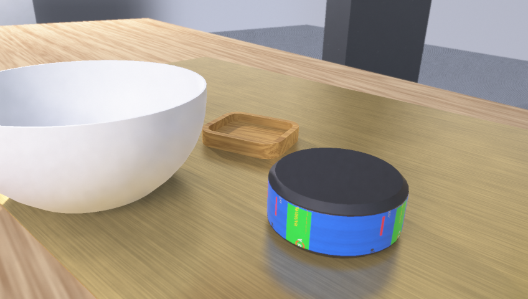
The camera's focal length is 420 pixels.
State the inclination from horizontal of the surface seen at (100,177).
68 deg.
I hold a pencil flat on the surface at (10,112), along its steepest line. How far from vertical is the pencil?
20 deg.
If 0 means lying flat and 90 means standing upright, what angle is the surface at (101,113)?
61 deg.
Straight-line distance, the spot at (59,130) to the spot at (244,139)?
6.7 inches.
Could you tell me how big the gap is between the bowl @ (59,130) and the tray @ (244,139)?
1.2 inches.
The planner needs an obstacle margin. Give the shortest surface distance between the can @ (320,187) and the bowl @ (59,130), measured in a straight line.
2.2 inches.
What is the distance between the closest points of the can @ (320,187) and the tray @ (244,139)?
2.3 inches.
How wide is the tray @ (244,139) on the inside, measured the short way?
2.2 inches.
